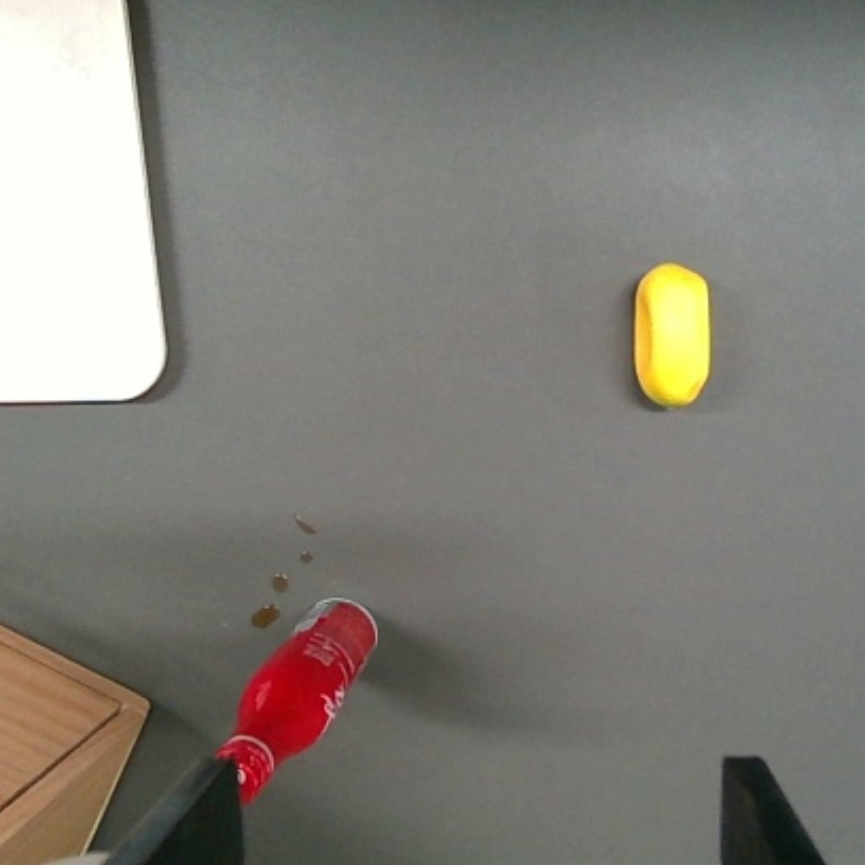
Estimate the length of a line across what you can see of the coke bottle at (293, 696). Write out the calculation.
Physical size ≈ 5.1 cm
Edge pixels: (262, 667), (327, 727)
Apparent size = √((327 - 262)² + (727 - 667)²) = 88 px
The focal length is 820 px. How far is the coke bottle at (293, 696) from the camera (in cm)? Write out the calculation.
Depth = focal length × physical size / apparent size = 820 × 5.1 / 88 = 47.5 cm
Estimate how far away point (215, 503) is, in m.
0.551
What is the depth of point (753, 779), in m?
0.127
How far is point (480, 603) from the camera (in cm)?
55.7
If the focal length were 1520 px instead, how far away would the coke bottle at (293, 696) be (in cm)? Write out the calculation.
Depth = focal length × physical size / apparent size = 1520 × 5.1 / 88 = 88.1 cm
